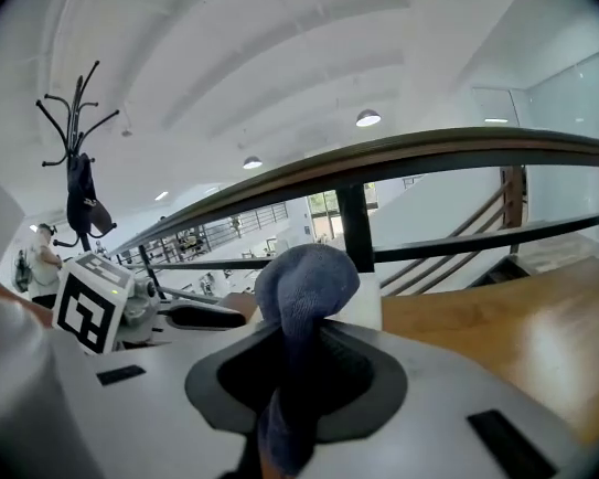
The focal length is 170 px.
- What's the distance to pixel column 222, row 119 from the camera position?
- 4.17 m
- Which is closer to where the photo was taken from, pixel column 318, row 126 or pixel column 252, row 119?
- Pixel column 252, row 119
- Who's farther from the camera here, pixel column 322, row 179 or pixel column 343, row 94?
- Pixel column 343, row 94
